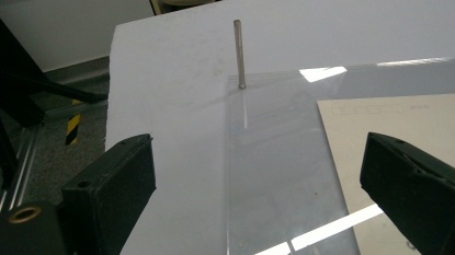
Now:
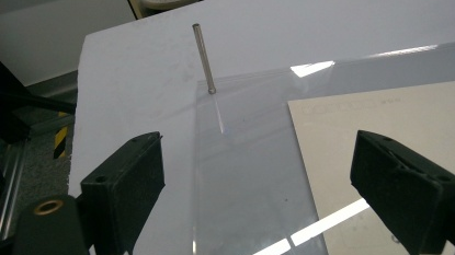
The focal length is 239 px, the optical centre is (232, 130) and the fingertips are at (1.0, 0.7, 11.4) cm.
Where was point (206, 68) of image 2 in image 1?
[239, 63]
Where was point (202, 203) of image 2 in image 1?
[233, 191]
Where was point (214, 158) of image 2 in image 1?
[244, 150]
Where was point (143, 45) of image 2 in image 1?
[172, 38]
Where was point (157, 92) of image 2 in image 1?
[187, 84]
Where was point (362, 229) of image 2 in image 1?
[391, 226]
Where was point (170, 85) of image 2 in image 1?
[200, 78]
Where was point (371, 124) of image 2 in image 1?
[400, 128]
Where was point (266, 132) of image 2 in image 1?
[296, 129]
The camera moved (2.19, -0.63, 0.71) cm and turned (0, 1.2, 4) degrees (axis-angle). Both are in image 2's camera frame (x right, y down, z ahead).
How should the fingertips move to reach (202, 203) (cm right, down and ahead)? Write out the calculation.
Same point in image 1: (233, 191)
Lens distortion: small
Corrected for the turn = (233, 191) rotated by (0, -1.2, -4) degrees = (232, 191)
Parallax in x = 232 - 202 = 30 px
Pixels from centre = 232 - 232 = 0 px
Depth = (focal length · move right - pixels from centre · move ahead) / parallax = (239 · 2.19 - 0 · 0.71) / 30 = (523.41 - 0) / 30 = 523.41 / 30 = 17.4 cm
Right of the camera = (x - centre x) · depth / focal length = (202 - 232) · 17.4 / 239 = -2.2 cm
Down from the camera = (y - centre y) · depth / focal length = (203 - 130) · 17.4 / 239 = 5.3 cm
From the fingertips = (right, down, depth) - fingertips = (-2.2, 5.3, 17.4) - (1.0, 0.7, 11.4) = (-3.2, 4.6, 6.0) cm
Would the fingertips close on that exact spot? no
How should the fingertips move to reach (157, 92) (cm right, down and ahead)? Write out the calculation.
Same point in image 1: (187, 84)
Lens distortion: small
Corrected for the turn = (187, 84) rotated by (0, -1.2, -4) degrees = (179, 87)
Parallax in x = 179 - 157 = 22 px
Pixels from centre = 179 - 232 = -53 px
Depth = (focal length · move right - pixels from centre · move ahead) / parallax = (239 · 2.19 - (-53) · 0.71) / 22 = (523.41 - (-37.63)) / 22 = 561.04 / 22 = 25.5 cm
Right of the camera = (x - centre x) · depth / focal length = (157 - 232) · 25.5 / 239 = -8.0 cm
Down from the camera = (y - centre y) · depth / focal length = (92 - 130) · 25.5 / 239 = -4.1 cm
From the fingertips = (right, down, depth) - fingertips = (-8.0, -4.1, 25.5) - (1.0, 0.7, 11.4) = (-9.0, -4.8, 14.1) cm
Would the fingertips close on that exact spot? no
